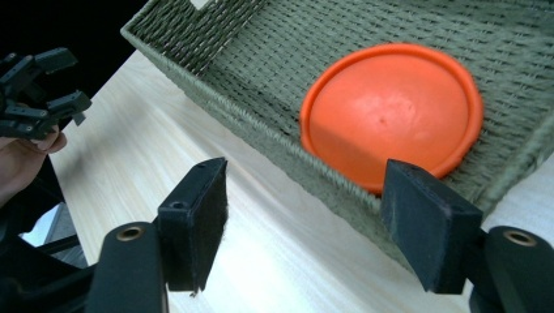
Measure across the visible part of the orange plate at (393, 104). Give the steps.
True size ≈ 14.4 cm
Edges: (328, 69), (460, 159)
Size in pixels = √((460 − 328)² + (159 − 69)²) = 160 px
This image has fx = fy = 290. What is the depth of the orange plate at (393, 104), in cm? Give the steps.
Distance = focal length × true size / size in pixels = 290 × 14.4 / 160 = 26.1 cm
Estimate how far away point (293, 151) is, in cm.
15.6
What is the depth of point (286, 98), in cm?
33.0
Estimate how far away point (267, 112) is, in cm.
33.3
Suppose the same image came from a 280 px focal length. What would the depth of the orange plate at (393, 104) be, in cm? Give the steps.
Distance = focal length × true size / size in pixels = 280 × 14.4 / 160 = 25.2 cm
